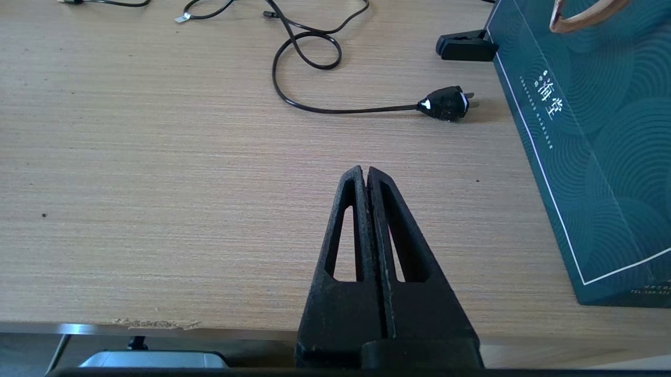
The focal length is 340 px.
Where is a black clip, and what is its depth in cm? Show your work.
Location: (462, 46)
Endpoints: (436, 45), (498, 45)
Span in the image = 498 - 436 = 62 px
Real span ~ 6.4 cm
Distance from the camera = focal length * real span / span in the image = 340 * 6.4 / 62 = 35.1 cm
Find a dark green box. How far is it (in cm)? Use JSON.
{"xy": [585, 77], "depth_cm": 23.8}
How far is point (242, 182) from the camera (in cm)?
27.7
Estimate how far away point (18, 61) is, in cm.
35.2
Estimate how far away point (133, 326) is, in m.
0.216
